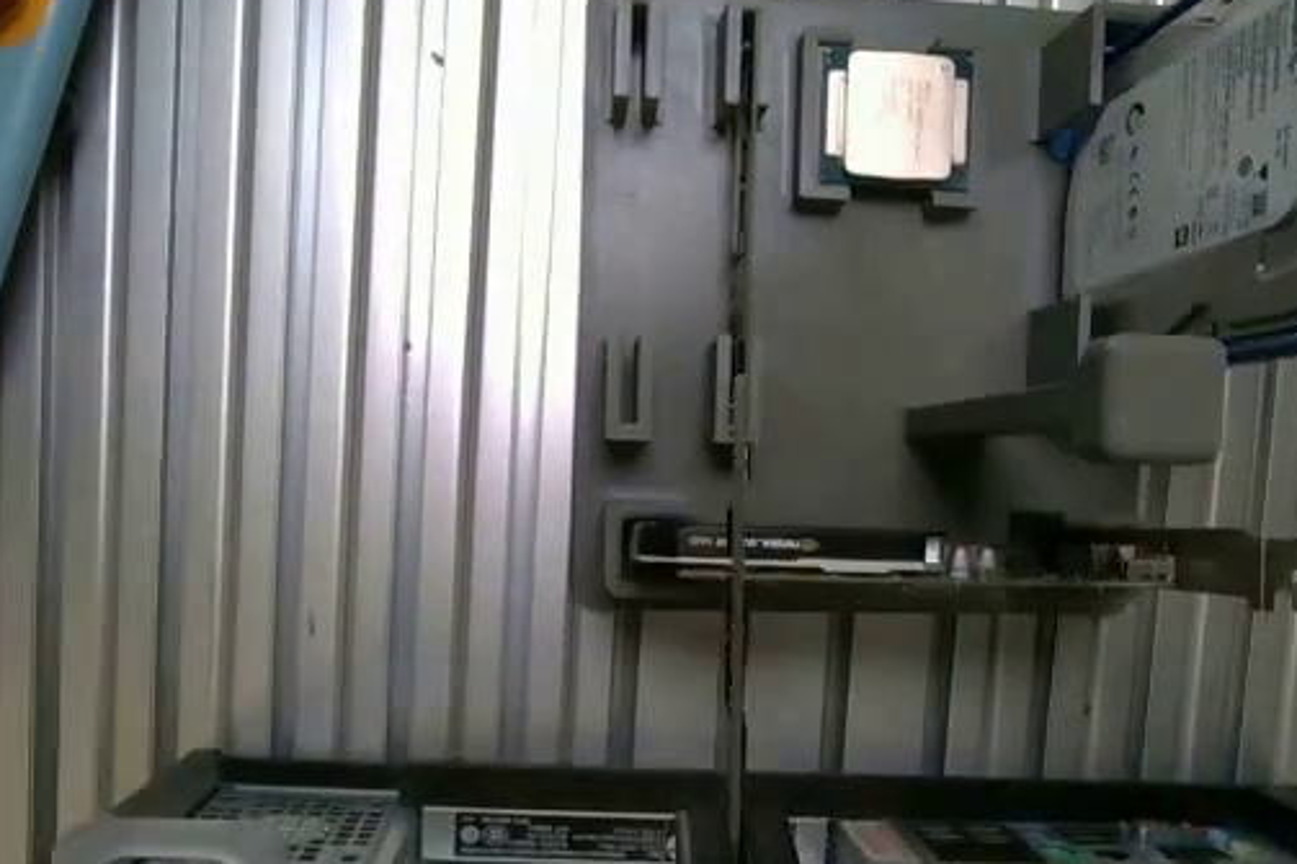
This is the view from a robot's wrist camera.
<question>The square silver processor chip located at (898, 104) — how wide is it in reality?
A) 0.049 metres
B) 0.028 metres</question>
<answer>A) 0.049 metres</answer>
